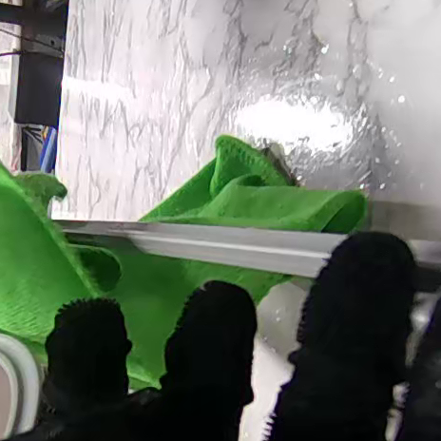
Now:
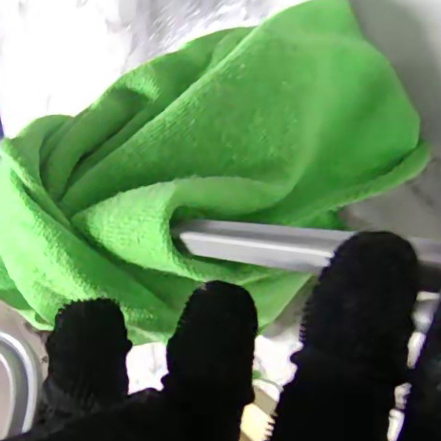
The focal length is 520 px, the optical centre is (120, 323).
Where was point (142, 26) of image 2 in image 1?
[222, 72]
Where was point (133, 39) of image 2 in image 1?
[209, 83]
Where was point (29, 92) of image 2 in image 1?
[91, 107]
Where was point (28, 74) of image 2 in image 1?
[94, 89]
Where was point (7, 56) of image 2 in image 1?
[80, 66]
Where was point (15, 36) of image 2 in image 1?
[93, 49]
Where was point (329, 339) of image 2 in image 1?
on the gripper
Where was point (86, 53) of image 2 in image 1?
[157, 84]
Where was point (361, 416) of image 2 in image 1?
on the gripper
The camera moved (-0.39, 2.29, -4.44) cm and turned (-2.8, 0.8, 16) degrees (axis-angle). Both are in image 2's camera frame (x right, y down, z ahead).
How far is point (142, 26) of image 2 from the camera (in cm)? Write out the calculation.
In image 1: (222, 72)
Lens distortion: small
Without the rotation = (222, 72) rotated by (2.8, -0.8, -16) degrees = (139, 23)
Shift in x = 139 - 142 = -3 px, too small to triangulate
Depth ≈ 38.6 cm
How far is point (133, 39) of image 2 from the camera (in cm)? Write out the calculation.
In image 1: (209, 83)
Lens distortion: small
Without the rotation = (209, 83) rotated by (2.8, -0.8, -16) degrees = (129, 37)
Shift in x = 129 - 133 = -4 px, too small to triangulate
Depth ≈ 40.1 cm
